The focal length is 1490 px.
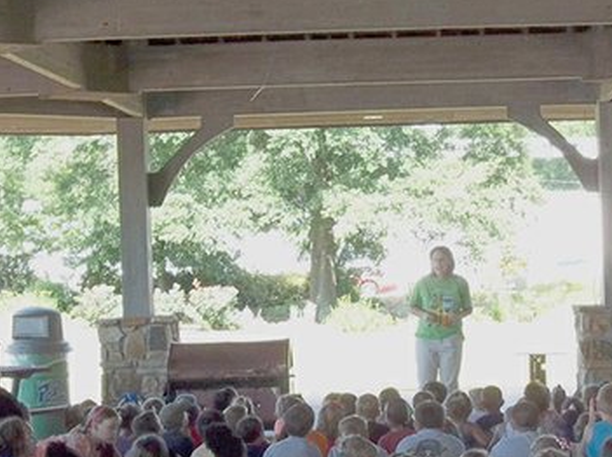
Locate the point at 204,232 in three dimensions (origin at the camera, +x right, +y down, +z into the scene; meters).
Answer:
(-1.95, 0.09, 28.92)

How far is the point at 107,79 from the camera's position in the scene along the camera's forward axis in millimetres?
11161

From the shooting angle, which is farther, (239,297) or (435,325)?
(239,297)

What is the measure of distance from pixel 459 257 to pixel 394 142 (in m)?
2.85

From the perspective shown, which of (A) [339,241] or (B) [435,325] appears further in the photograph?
(A) [339,241]

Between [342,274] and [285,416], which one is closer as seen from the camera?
[285,416]

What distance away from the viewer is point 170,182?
13.3 metres

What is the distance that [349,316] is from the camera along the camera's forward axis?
27.0m

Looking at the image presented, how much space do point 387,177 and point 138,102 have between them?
17278 millimetres

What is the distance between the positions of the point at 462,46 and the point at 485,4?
346 centimetres

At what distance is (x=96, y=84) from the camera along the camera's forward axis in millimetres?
10899

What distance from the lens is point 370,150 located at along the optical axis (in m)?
29.4

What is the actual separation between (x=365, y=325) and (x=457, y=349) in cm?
1525

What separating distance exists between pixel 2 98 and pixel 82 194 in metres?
18.3

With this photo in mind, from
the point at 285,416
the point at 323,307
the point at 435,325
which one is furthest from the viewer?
the point at 323,307

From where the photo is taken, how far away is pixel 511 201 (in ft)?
101

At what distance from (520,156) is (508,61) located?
20042mm

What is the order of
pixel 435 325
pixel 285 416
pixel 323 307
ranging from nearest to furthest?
pixel 285 416 → pixel 435 325 → pixel 323 307

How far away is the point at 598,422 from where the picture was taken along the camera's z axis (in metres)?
7.12

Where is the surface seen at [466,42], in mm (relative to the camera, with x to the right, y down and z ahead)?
(1200, -1383, 11205)

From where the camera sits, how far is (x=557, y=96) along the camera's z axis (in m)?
12.9

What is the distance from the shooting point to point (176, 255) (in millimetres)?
29468

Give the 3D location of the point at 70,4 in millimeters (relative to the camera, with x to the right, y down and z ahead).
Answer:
(-1233, -1170, 7967)
